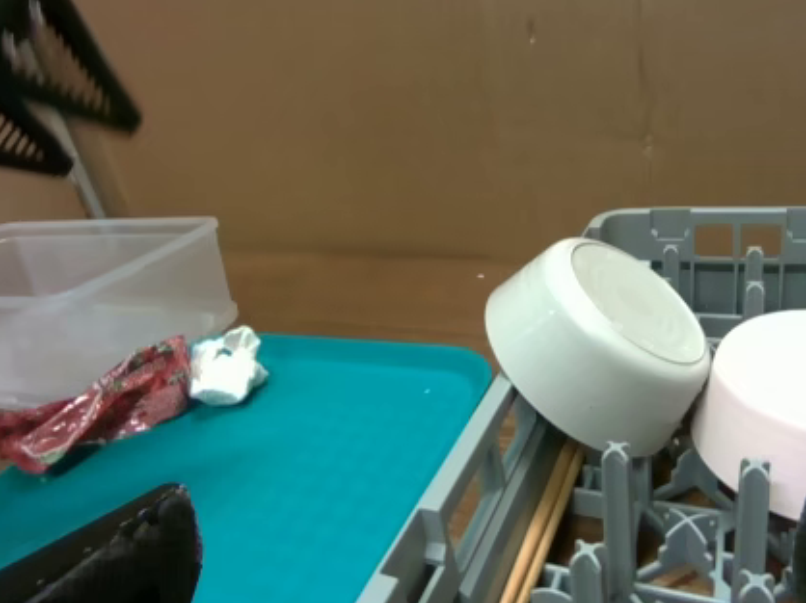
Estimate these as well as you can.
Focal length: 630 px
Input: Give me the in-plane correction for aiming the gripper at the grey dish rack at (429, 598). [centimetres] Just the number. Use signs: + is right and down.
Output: (-2.2, 11.0)
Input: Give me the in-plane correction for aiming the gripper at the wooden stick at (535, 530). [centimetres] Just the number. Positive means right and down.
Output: (1.8, 15.1)
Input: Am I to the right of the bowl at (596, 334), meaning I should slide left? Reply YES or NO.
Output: NO
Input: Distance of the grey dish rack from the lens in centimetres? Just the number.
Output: 20.9
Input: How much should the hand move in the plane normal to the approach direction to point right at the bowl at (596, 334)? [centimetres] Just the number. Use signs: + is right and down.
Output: (4.3, 5.7)
